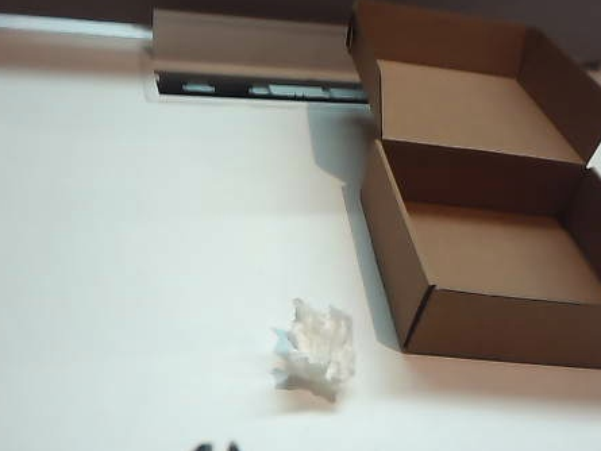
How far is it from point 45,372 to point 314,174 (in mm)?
305

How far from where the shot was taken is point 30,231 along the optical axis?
0.44 meters

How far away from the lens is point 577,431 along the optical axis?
0.40 m

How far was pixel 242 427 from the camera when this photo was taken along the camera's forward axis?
351mm

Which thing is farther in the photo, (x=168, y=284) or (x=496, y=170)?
(x=496, y=170)

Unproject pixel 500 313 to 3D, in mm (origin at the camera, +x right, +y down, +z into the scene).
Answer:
(129, 57, 403)

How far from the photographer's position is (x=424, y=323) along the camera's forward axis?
0.40m

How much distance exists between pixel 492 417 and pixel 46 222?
0.34 metres

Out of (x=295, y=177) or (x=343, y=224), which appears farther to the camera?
(x=295, y=177)

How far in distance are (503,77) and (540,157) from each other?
175mm

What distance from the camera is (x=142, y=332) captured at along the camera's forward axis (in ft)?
1.28

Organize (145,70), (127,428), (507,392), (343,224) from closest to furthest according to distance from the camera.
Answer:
(127,428) < (507,392) < (343,224) < (145,70)

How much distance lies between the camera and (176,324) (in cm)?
40.0

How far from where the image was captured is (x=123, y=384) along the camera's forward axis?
358 millimetres

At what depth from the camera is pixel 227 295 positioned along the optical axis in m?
0.43

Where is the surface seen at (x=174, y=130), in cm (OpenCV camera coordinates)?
(-12.2, -9.2, 58.9)

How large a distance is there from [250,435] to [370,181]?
25.4cm

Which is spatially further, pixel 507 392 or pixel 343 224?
pixel 343 224

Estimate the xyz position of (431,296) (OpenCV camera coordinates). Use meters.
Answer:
(0.082, 0.045, 0.389)

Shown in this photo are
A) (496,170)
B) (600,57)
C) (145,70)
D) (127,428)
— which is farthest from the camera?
(600,57)

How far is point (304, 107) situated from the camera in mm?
681

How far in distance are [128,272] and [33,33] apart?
0.41 m

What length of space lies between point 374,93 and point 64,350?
0.34 meters
